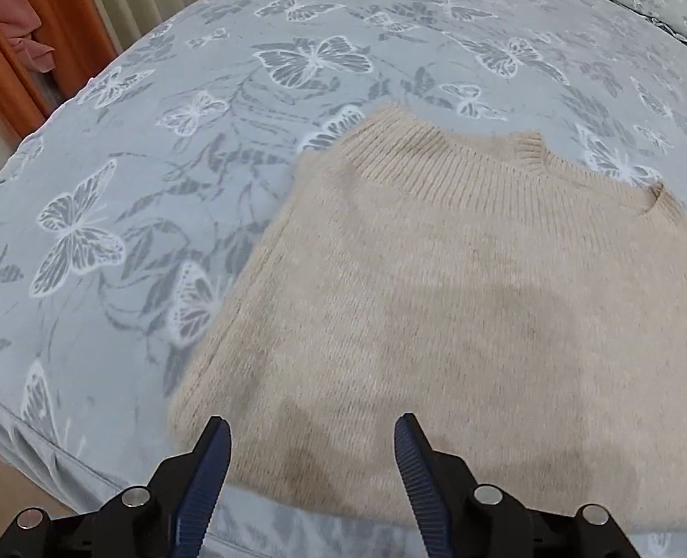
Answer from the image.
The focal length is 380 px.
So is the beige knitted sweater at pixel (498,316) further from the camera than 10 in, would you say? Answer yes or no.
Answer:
No.
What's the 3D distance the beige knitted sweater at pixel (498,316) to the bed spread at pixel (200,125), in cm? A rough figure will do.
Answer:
Close to 30 cm.
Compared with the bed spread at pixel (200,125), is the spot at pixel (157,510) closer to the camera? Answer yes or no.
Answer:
Yes.
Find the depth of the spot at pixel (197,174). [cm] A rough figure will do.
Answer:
Looks like 28 cm.
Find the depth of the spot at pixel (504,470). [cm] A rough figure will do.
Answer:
It's 14 cm away.
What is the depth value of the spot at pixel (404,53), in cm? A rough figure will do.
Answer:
38 cm, roughly.
